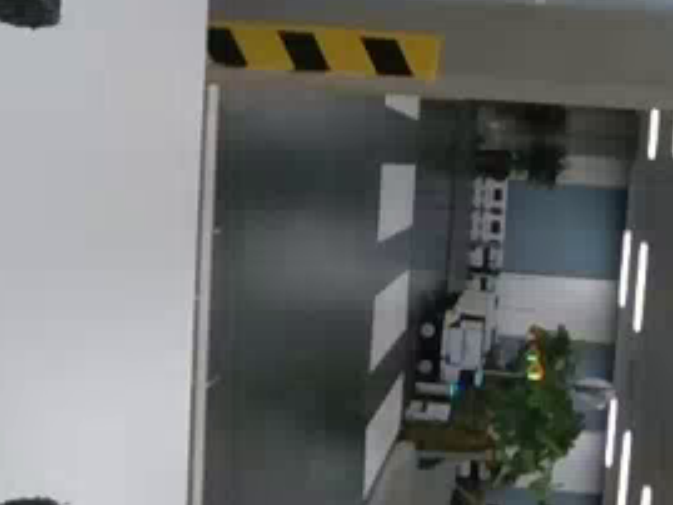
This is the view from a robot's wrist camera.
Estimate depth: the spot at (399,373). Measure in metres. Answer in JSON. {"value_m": 8.30}
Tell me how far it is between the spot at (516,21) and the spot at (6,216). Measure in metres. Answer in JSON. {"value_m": 1.84}
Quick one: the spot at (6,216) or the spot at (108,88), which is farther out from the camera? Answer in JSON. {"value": "spot at (108,88)"}
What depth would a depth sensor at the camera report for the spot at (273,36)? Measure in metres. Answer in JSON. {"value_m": 2.24}
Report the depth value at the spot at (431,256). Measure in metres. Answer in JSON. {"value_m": 9.19}
